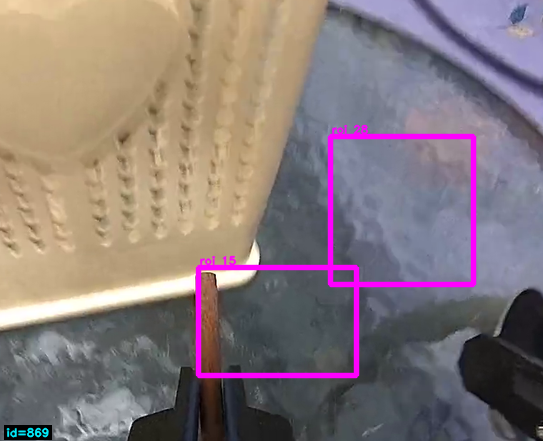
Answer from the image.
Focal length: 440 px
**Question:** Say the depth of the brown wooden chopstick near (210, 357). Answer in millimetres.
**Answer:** 109mm or so.

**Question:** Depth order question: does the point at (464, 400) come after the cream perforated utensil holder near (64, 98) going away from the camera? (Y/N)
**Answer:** Y

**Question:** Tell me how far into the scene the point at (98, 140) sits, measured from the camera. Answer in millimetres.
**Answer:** Depth: 103mm.

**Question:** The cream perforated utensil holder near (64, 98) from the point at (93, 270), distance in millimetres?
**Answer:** ~70mm

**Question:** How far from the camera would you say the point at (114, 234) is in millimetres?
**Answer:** Close to 132mm.

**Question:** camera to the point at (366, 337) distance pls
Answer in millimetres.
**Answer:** Roughly 172mm.

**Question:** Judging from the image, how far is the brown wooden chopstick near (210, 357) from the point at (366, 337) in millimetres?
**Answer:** I get 84mm.

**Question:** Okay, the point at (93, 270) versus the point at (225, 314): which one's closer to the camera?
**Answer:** The nearer one is the point at (93, 270).

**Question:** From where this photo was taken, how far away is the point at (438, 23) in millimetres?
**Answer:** Maybe 604mm.

